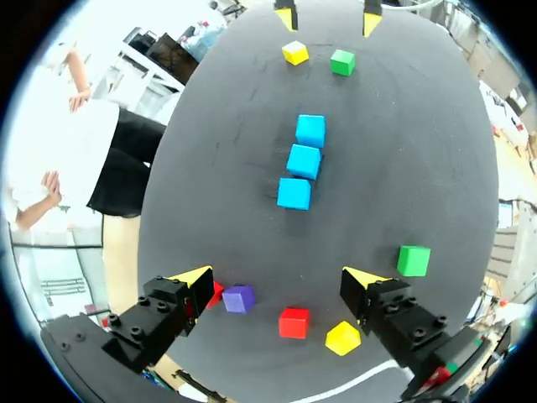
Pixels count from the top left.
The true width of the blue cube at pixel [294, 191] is 3.3 centimeters.
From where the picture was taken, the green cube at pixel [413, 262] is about 13.8 centimeters away.
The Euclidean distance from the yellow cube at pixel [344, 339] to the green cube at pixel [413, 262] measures 11.7 centimeters.
